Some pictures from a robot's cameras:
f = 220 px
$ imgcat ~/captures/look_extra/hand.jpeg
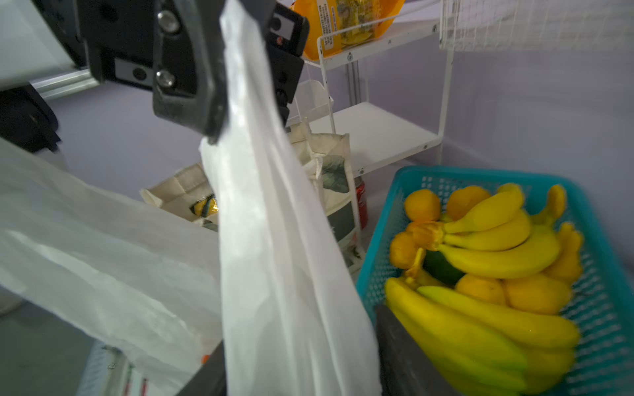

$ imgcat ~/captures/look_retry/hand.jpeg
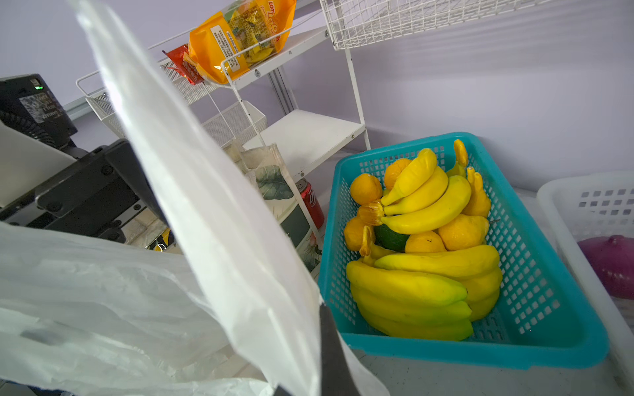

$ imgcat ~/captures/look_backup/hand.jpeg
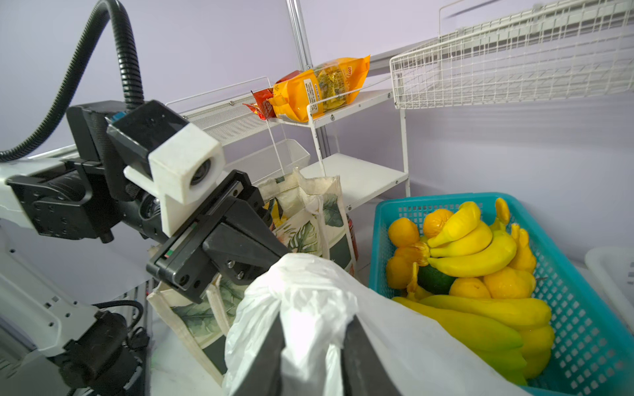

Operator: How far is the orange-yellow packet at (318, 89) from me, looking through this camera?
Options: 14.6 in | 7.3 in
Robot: 14.6 in
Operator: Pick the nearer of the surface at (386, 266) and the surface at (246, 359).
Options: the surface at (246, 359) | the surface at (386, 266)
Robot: the surface at (246, 359)
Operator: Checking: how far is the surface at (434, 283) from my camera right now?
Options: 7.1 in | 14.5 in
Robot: 14.5 in
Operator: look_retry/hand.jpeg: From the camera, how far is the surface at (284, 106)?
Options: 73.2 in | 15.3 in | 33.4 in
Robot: 33.4 in
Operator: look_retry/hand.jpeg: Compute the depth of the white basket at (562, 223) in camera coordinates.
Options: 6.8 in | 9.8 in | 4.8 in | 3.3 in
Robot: 9.8 in
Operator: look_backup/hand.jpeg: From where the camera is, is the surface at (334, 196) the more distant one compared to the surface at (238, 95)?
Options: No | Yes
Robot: No
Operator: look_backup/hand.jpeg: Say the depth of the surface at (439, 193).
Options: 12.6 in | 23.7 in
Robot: 23.7 in
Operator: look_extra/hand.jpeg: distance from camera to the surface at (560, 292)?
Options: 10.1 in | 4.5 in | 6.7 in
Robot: 10.1 in
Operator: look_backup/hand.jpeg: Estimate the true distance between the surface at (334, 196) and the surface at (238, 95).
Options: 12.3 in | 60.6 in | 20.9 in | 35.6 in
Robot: 20.9 in
